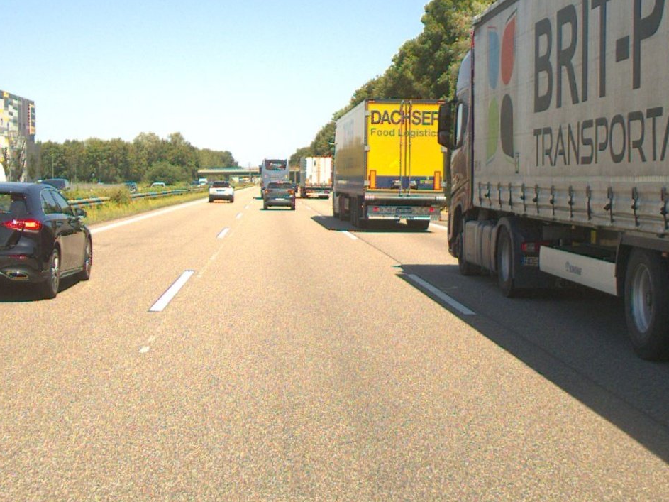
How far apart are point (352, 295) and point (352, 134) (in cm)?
2646

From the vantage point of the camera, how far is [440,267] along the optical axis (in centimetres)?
2104

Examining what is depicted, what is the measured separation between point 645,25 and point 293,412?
4.72 metres

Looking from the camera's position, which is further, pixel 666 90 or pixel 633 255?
pixel 633 255

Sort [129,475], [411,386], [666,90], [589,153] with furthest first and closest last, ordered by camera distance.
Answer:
[589,153], [666,90], [411,386], [129,475]

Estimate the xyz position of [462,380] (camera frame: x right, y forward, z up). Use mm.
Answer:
(1003, 9097, -963)

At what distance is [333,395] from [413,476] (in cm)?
231

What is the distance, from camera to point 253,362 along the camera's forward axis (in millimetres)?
9714

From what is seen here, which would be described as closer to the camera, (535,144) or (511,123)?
(535,144)

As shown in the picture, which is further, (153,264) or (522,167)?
(153,264)

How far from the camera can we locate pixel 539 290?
14.2 m

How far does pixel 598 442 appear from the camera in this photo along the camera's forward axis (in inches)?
276

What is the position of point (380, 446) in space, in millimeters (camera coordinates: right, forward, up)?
(266, 6734, -1076)

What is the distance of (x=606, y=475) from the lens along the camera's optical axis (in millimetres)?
6219

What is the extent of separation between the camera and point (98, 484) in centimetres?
583

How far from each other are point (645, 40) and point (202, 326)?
17.3 feet

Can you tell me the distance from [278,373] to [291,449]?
2591 millimetres

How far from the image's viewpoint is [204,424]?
734 centimetres

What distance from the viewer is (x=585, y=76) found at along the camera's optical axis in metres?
12.0

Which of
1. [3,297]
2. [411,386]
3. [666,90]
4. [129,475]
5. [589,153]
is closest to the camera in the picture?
[129,475]

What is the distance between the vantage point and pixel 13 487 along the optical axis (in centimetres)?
579

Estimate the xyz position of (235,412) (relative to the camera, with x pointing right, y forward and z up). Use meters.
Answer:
(-0.67, 7.78, -1.03)

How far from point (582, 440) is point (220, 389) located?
9.00ft
